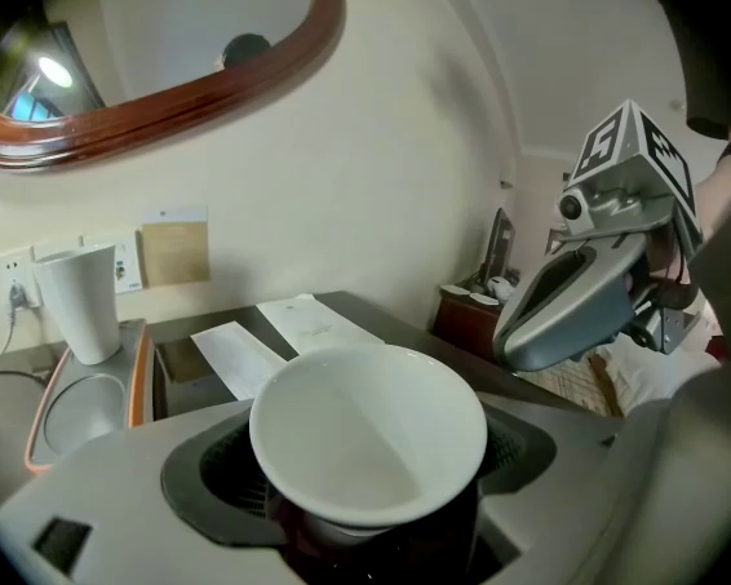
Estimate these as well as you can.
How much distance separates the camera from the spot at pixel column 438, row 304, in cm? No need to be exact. 105
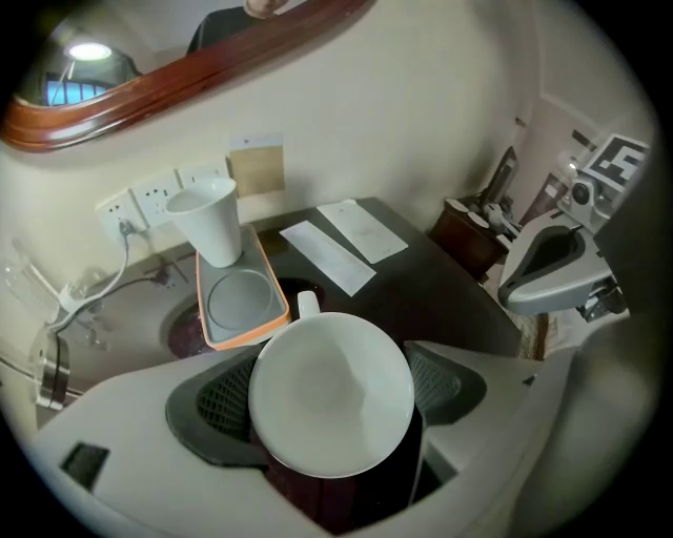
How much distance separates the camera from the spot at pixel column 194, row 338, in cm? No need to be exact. 16
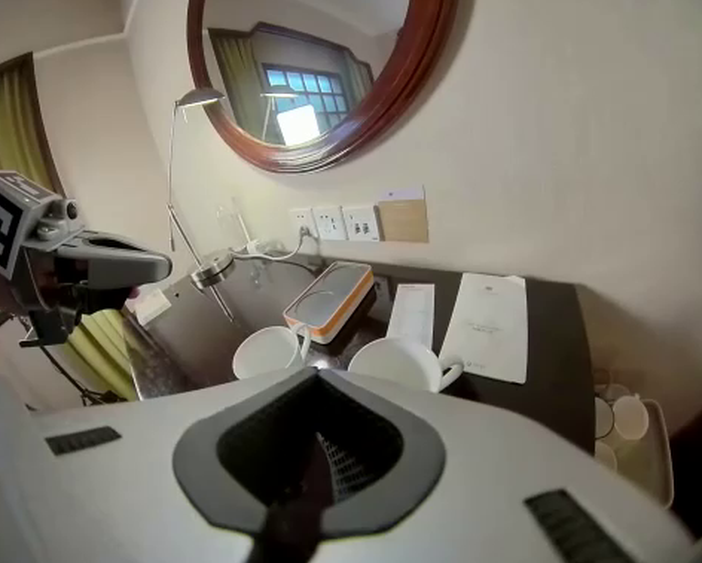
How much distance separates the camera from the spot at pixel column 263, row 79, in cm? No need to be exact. 38
